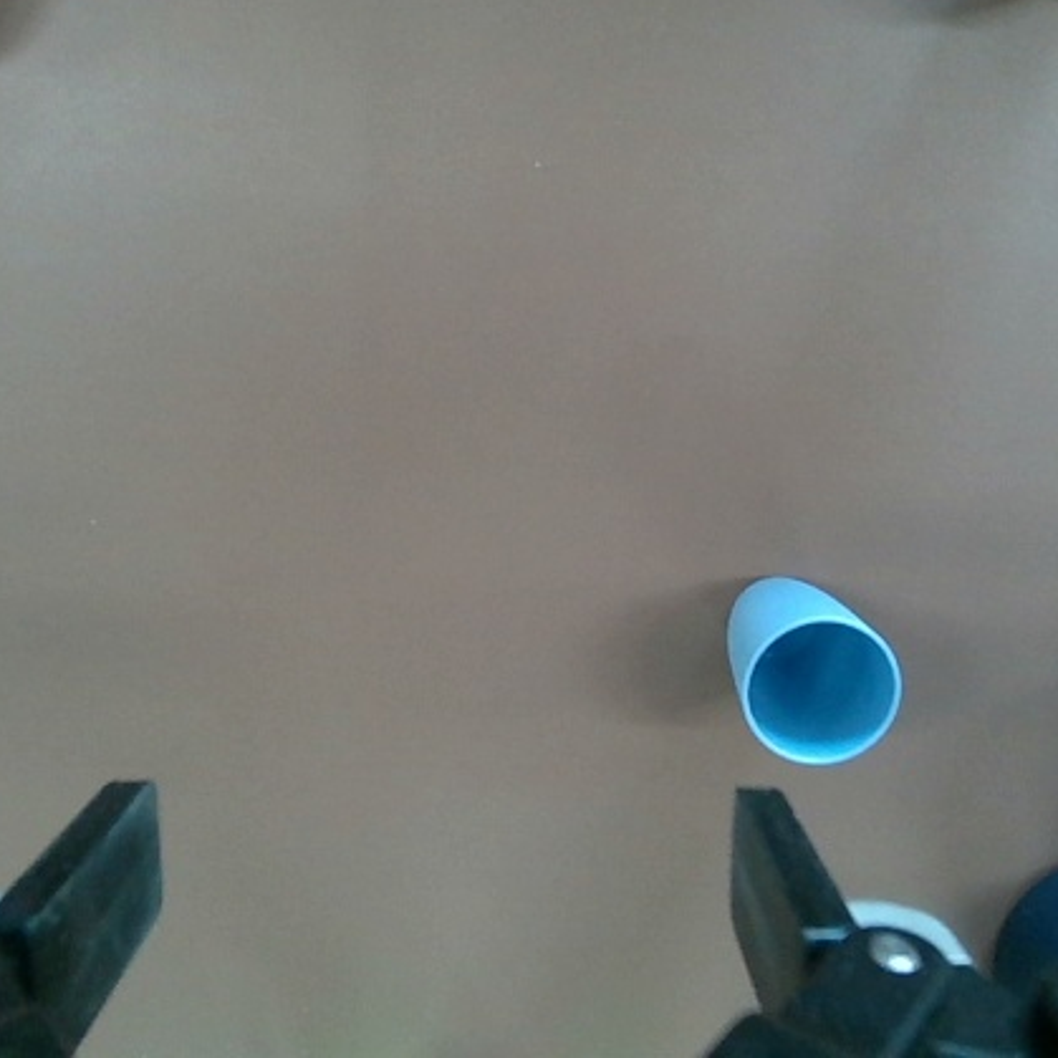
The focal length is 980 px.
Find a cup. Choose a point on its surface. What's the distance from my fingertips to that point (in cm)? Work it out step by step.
Where the fingertips would meet: pixel (454, 811), depth ≈ 16.4 cm
Cup: pixel (811, 667), depth ≈ 56.3 cm
Forward = object depth − fingertip depth = 56.3 − 16.4 = 39.9 cm
Right of the fingertips ≈ 18.0 cm
Down from the fingertips ≈ 6.3 cm
Straight-line distance = √(forward² + right² + down²) = √(39.9² + 18.0² + 6.3²) = 44.2 cm
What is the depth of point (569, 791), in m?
0.613
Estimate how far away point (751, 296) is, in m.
0.552
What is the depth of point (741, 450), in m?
0.569
